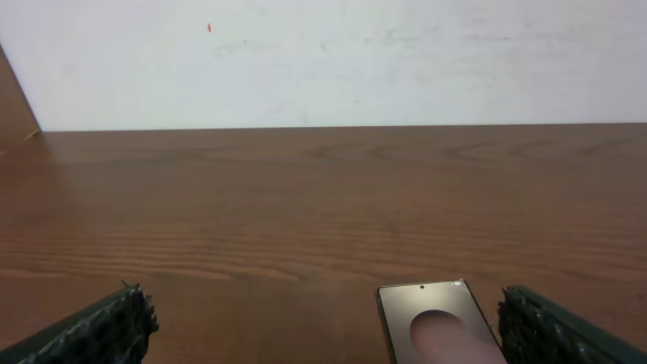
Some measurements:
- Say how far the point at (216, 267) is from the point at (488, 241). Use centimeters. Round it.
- 27 cm
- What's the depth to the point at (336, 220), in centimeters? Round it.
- 39 cm
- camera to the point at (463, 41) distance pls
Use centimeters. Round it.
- 54 cm
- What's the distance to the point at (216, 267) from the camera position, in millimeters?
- 337 mm
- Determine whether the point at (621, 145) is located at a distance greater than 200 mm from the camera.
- Yes
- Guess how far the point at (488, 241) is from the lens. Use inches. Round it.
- 14 in
